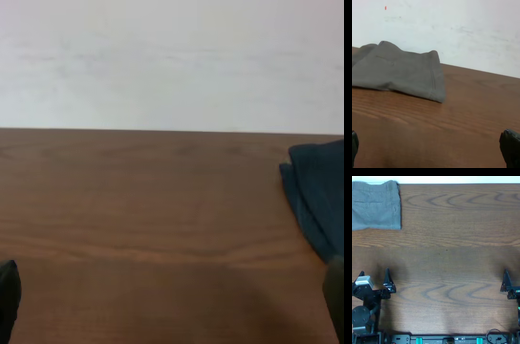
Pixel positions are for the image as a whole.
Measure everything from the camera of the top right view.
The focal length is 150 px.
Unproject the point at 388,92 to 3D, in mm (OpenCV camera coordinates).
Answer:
(-122, 22, 384)

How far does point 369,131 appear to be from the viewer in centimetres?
27.6

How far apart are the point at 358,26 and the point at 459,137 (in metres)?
0.493

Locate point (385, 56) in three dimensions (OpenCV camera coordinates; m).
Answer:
(-0.161, -0.088, 0.479)

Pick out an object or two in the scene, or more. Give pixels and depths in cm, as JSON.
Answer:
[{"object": "white wall", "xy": [466, 28], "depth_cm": 52.9}]

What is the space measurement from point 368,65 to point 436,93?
0.690 ft

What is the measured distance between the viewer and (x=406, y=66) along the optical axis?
474 mm

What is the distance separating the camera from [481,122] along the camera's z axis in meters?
0.364

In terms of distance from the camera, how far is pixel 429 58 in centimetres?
51.5

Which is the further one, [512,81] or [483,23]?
[512,81]

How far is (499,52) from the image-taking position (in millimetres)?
577

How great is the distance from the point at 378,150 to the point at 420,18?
0.425m

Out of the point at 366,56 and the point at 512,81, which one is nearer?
the point at 366,56

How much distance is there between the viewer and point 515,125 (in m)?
0.381

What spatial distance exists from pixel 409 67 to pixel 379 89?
128 mm

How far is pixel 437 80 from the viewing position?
0.430 meters

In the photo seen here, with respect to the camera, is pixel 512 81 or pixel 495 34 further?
pixel 512 81

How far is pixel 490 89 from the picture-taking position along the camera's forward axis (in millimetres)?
505
